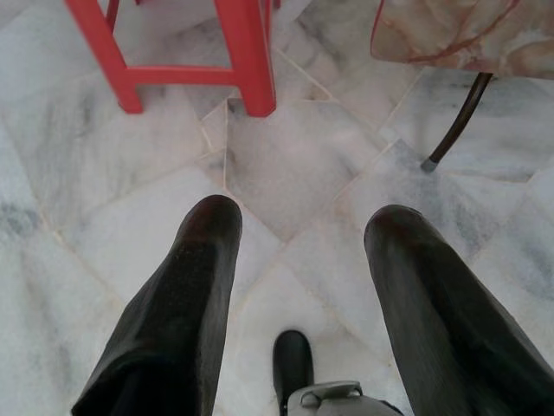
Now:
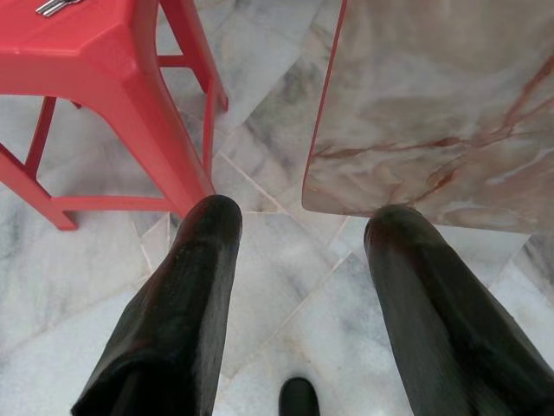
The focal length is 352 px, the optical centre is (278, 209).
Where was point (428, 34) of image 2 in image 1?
out of view
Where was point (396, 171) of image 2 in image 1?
out of view
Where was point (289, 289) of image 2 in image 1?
[340, 168]
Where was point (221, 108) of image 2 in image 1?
[274, 6]
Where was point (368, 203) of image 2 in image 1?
[435, 42]
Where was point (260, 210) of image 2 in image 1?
[312, 98]
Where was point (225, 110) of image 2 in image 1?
[278, 7]
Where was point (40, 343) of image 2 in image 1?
[115, 207]
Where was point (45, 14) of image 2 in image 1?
out of view
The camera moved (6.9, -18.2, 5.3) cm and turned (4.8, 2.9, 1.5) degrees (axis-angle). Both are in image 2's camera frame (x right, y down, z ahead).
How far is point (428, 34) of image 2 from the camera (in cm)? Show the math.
Same point in image 1: out of view, so can't triangulate
Depth by eye ≈ 20.9 cm
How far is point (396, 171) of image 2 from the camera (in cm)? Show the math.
Same point in image 1: out of view, so can't triangulate
Depth by eye ≈ 36.2 cm
